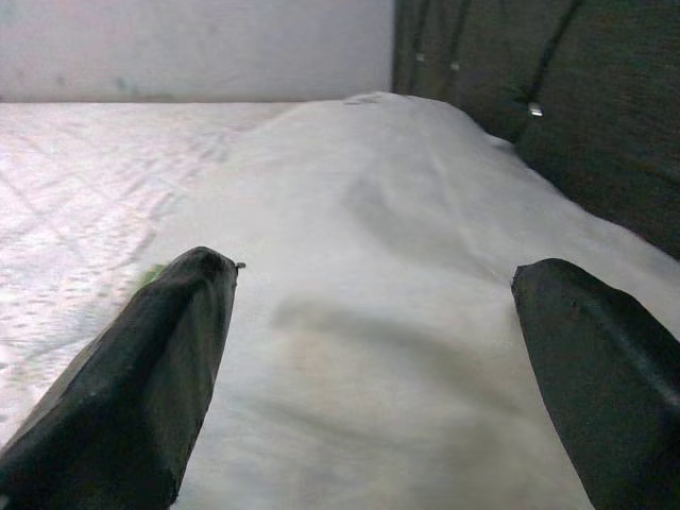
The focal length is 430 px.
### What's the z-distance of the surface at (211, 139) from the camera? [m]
Approximately 0.971 m.

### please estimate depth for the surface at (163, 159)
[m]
Approximately 0.843 m.

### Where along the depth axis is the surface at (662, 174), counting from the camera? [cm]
Approximately 24.7 cm.

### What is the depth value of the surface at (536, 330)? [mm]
Approximately 92 mm.

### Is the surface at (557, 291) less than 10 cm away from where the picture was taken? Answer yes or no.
Yes.

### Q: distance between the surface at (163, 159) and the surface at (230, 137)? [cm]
Approximately 19.1 cm.

